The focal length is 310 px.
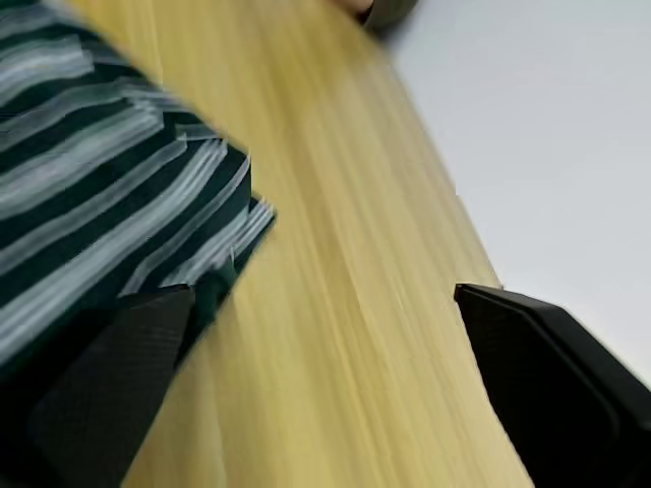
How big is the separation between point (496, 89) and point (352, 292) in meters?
0.63

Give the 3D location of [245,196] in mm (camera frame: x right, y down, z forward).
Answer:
(-53, -45, 208)

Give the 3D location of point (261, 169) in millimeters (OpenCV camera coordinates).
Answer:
(-48, -73, 237)

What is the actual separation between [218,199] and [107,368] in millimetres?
144

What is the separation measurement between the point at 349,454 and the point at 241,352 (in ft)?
0.30

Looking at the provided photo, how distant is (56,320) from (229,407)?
0.251 ft

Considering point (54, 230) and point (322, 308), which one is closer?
point (54, 230)

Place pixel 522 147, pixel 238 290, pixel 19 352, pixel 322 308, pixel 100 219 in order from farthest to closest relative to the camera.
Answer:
pixel 522 147, pixel 322 308, pixel 238 290, pixel 100 219, pixel 19 352

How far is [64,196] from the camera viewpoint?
0.421 feet

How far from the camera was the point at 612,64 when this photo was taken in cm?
50.9

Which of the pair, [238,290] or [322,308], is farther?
[322,308]

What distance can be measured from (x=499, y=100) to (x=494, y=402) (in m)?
0.73

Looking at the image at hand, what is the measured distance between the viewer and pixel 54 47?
0.512 ft

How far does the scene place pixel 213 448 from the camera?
0.13 meters

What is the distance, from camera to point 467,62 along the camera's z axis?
2.225 feet

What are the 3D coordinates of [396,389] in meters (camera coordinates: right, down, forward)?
(0.057, 0.099, 0.243)

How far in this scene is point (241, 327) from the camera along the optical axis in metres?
0.17

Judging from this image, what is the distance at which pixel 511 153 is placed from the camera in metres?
0.60

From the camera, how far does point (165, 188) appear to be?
0.17 metres

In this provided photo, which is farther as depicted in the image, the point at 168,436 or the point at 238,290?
the point at 238,290

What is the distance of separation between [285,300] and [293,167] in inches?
5.23

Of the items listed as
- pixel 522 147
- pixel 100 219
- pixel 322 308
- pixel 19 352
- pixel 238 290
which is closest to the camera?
pixel 19 352

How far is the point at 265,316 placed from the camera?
18.0cm
